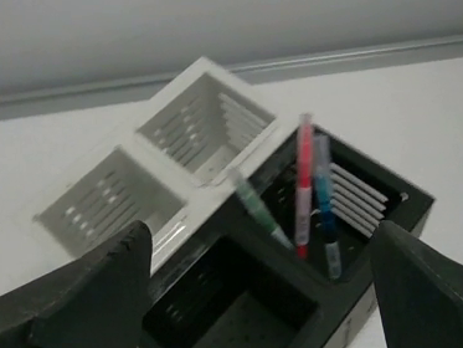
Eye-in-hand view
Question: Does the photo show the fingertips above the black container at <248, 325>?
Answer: yes

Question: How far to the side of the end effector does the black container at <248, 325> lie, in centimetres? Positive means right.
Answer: -1.1

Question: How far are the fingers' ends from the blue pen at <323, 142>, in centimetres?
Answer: 19.3

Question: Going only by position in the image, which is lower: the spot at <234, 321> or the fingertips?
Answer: the spot at <234, 321>

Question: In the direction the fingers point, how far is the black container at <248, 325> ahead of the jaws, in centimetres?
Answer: 7.6

